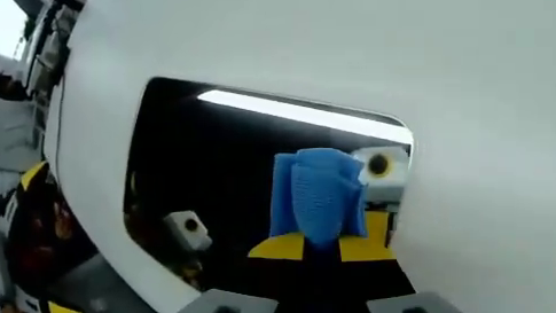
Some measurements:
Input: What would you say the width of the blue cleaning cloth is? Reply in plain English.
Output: Close to 4.3 centimeters.
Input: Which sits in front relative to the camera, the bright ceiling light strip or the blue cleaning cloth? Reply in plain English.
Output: The blue cleaning cloth is in front.
